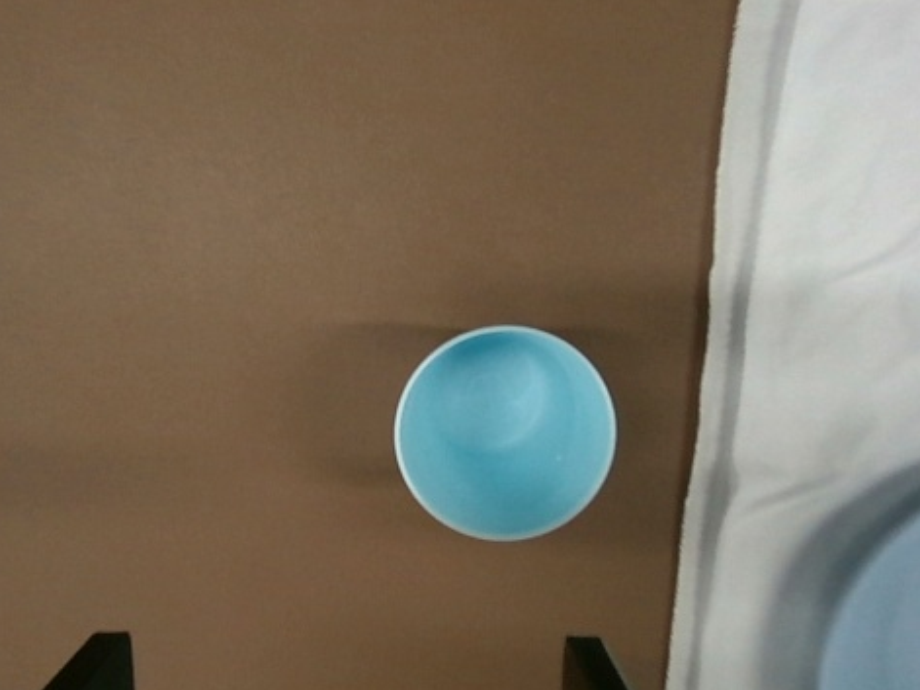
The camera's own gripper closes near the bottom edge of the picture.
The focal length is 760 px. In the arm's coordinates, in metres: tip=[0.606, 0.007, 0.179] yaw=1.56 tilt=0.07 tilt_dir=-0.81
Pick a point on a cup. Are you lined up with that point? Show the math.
Cup: at (502, 431)
Where the gripper would land: (394, 471)
Error right in the picture ≈ 0.050 m
Error up in the picture ≈ 0.020 m
Picture right, in the arm's axes = (cos(yaw), sin(yaw)) = (cos(1.56), sin(1.56)) = (0.011, 1.000)
Picture up, in the arm's axes = (-sin(yaw), cos(yaw)) = (-1.000, 0.011)
Move = error right · picture right + error up · picture up = 0.050 · (0.011, 1.000) + 0.020 · (-1.000, 0.011) = (-0.019, 0.050) m
New position = tip + move = (0.606, 0.007) + (-0.019, 0.050) = (0.587, 0.057) m
Distance to move = √((-0.019)² + 0.050²) = 0.053 m
Lined up (within 0.02 m)? 0.053 ≥ 0.02, so no
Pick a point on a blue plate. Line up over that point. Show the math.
Blue plate: at (917, 675)
Where the gripper would land: (394, 471)
Error right in the picture ≈ 0.241 m
Error up in the picture ≈ -0.096 m
Picture right, in the arm's axes = (cos(yaw), sin(yaw)) = (cos(1.56), sin(1.56)) = (0.011, 1.000)
Picture up, in the arm's axes = (-sin(yaw), cos(yaw)) = (-1.000, 0.011)
Move = error right · picture right + error up · picture up = 0.241 · (0.011, 1.000) + (-0.096) · (-1.000, 0.011) = (0.099, 0.240) m
New position = tip + move = (0.606, 0.007) + (0.099, 0.240) = (0.705, 0.247) m
Distance to move = √(0.099² + 0.240²) = 0.260 m
Lined up to begin with (within 0.02 m)? 0.260 ≥ 0.02, so no
